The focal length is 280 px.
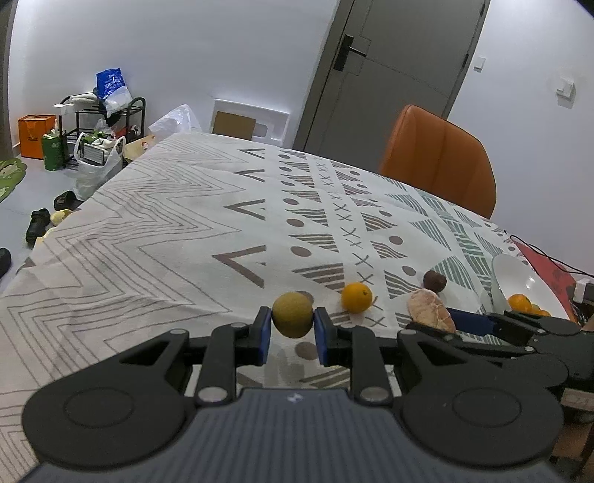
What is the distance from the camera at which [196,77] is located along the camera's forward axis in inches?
52.87

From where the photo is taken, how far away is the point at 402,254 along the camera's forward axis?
301mm

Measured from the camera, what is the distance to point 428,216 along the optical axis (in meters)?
0.411

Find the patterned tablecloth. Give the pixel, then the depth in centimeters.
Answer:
(149, 230), 22.0 centimeters

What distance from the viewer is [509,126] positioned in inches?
37.16

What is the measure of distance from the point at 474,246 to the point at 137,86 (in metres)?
1.899

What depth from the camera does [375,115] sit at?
1.504 meters

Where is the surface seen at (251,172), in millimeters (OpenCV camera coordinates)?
(-57, -101, 358)

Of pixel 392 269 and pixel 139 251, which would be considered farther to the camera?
pixel 392 269

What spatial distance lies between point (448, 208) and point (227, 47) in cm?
148.2

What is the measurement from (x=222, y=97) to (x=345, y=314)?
5.301ft

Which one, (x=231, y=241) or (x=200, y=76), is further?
(x=200, y=76)

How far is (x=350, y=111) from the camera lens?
1497 mm

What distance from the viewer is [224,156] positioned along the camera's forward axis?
0.379 meters

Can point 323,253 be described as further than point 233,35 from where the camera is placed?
No

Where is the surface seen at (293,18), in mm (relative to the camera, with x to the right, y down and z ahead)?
(-3, -1277, 1141)

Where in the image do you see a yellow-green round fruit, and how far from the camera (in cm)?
(292, 314), 14.2 cm

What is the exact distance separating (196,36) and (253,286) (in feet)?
5.492

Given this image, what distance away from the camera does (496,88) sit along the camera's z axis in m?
1.005
